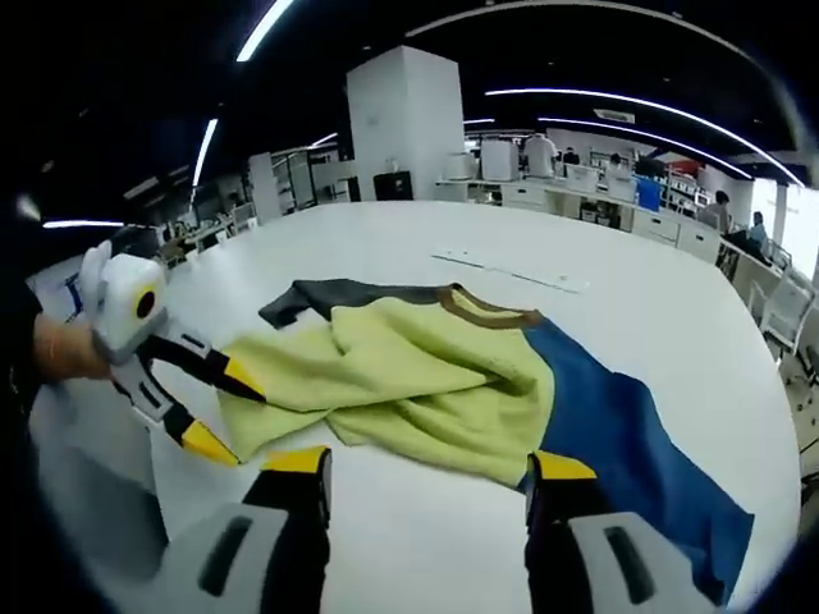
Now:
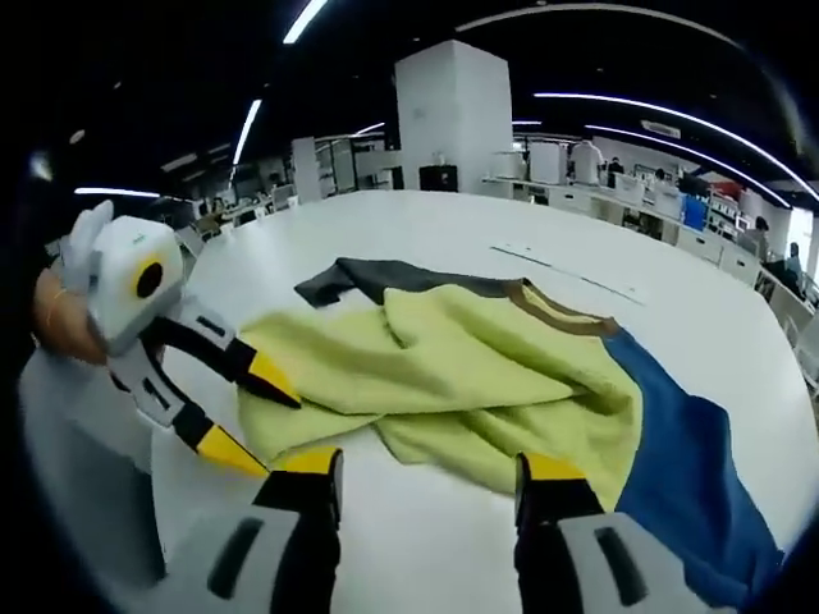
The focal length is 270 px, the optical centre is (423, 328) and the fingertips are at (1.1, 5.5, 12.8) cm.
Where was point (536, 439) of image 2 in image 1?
[453, 419]
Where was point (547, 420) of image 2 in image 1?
[464, 404]
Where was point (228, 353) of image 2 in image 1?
[207, 360]
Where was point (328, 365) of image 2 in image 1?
[287, 373]
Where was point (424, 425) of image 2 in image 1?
[363, 415]
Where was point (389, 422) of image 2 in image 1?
[336, 415]
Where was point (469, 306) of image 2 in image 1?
[402, 314]
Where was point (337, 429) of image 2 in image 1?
[297, 424]
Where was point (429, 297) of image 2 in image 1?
[369, 310]
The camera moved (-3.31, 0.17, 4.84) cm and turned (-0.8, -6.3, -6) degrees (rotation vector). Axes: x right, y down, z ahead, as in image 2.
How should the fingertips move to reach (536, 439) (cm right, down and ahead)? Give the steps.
In image 1: (453, 419)
Lens distortion: too large to triangulate
Estimated depth ≈ 14.7 cm
Right of the camera ≈ 7.0 cm
Down from the camera ≈ 6.9 cm
Offset = (right, down, depth) - fingertips = (7.0, 6.9, 14.7) - (1.1, 5.5, 12.8) = (5.9, 1.4, 1.9) cm
Would closing now pinch that exact spot? no
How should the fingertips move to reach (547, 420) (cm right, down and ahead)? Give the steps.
In image 1: (464, 404)
Lens distortion: too large to triangulate
Estimated depth ≈ 15.7 cm
Right of the camera ≈ 8.1 cm
Down from the camera ≈ 6.0 cm
Offset = (right, down, depth) - fingertips = (8.1, 6.0, 15.7) - (1.1, 5.5, 12.8) = (7.0, 0.5, 2.9) cm
Would closing now pinch that exact spot? no
